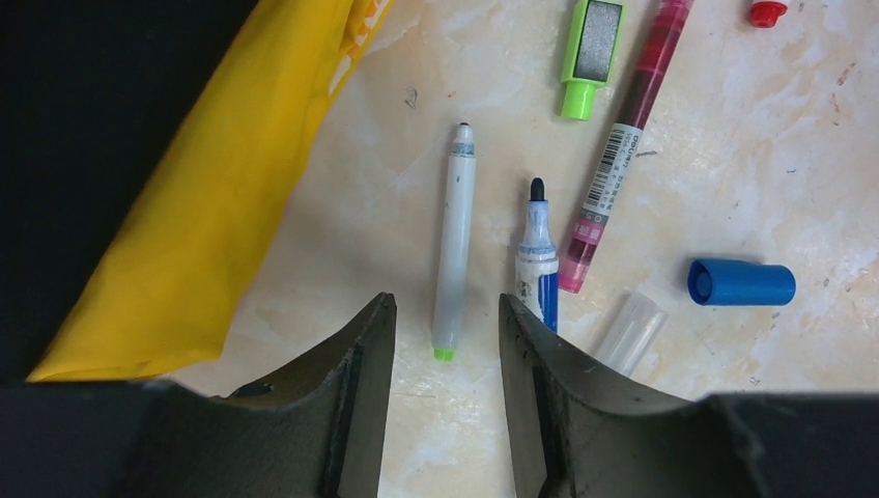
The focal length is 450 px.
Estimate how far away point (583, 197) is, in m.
0.16
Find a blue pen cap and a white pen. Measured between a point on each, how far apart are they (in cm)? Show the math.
Blue pen cap: pixel (728, 282), depth: about 15.4 cm
White pen: pixel (462, 160), depth: about 14.5 cm
Gap across the image: about 10.1 cm
Depth gap = 15.4 - 14.5 = 0.9 cm
Total distance = sqrt(gap across the image^2 + depth gap^2) = sqrt(10.1^2 + 0.9^2) = 10.1 cm
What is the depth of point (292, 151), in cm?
12.1
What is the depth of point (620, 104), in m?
0.15
